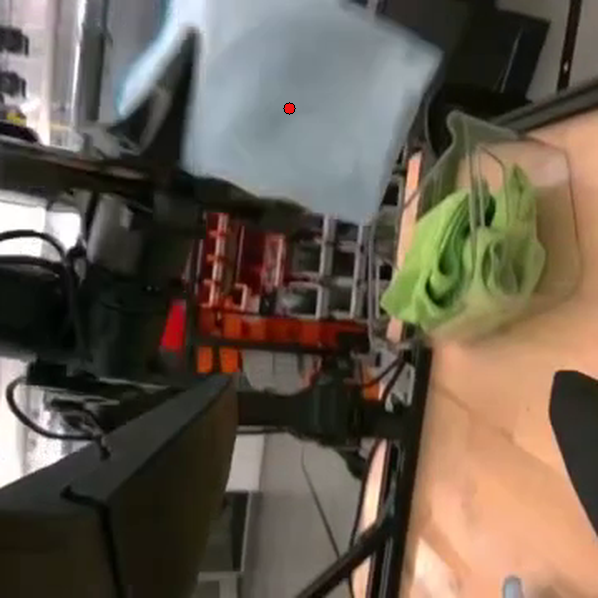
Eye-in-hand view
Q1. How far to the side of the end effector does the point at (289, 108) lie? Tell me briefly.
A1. 3.7 centimeters to the left, more or less.

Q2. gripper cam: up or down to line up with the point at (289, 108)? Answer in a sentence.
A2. I'd say up.

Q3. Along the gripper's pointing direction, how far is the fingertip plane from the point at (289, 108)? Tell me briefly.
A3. Approximately 19.8 centimeters.

